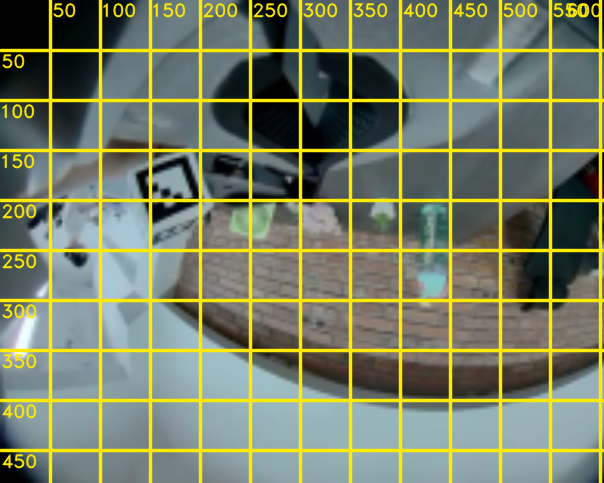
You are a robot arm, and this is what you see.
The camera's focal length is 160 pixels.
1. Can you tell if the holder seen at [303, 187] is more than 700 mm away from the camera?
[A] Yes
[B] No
[B]
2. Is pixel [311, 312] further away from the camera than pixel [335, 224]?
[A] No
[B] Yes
[B]
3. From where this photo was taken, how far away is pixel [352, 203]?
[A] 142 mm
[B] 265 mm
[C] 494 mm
[C]
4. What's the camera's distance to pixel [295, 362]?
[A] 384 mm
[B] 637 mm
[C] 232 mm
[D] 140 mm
[B]
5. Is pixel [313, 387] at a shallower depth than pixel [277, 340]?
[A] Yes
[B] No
[A]
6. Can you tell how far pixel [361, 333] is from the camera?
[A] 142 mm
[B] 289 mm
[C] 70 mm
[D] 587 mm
[D]
